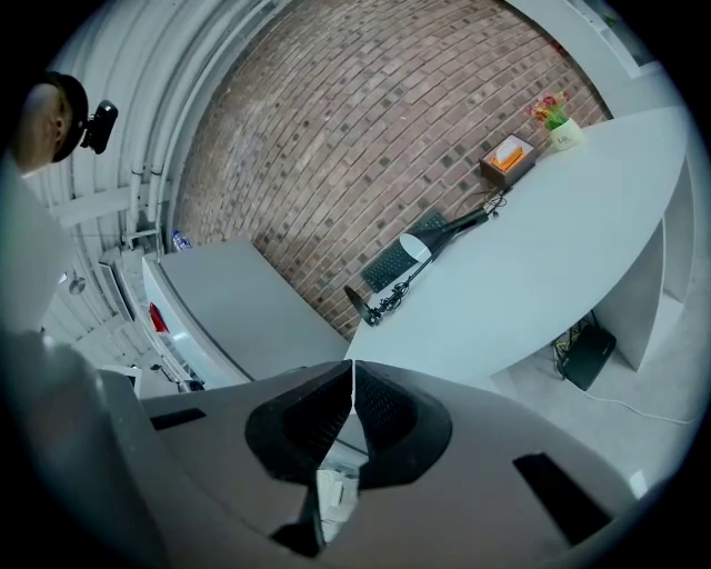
How much distance separates the camera from pixel [293, 236]? Round it.
33 in
Let me know the depth of pixel [382, 289]. Round it.
30 in
What's the camera's distance to pixel [219, 267]? Round it.
24 in
Could you work out the distance between pixel [382, 289] and pixel [509, 309]? Round it.
23 in
Is pixel [509, 309] in excess of 4 in from the lens?
yes
What is the distance between the camera and pixel [377, 247]? Round it.
29 in
Estimate the camera's range to pixel [410, 327]. Round it.
14 in
